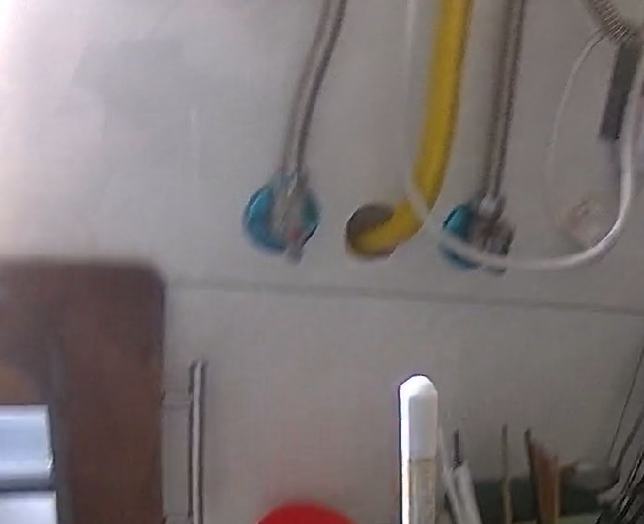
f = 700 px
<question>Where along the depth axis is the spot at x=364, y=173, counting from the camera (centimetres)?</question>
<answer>53.6 centimeters.</answer>
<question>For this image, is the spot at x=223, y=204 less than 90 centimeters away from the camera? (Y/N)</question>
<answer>Y.</answer>
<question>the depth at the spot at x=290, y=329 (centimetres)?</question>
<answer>55.7 centimeters.</answer>
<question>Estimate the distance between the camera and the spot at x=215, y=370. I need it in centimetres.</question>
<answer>55.0 centimeters.</answer>
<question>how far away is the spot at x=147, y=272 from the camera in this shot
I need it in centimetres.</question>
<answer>50.5 centimeters.</answer>
